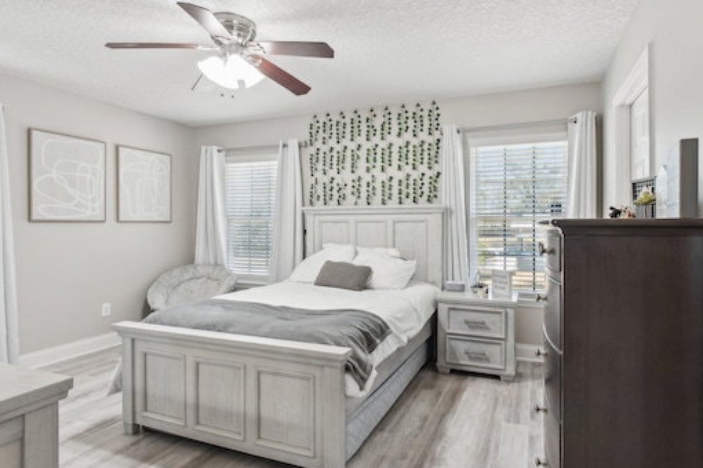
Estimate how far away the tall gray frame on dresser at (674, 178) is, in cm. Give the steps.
Opposite edges: (680, 139), (679, 217)
Actual size ≈ 25.6 cm
Size in the image = √((680 - 679)² + (217 - 139)²) = 78 px
Focal length ≈ 400 px
Depth = focal length × actual size / size in the image = 400 × 25.6 / 78 = 131.3 cm
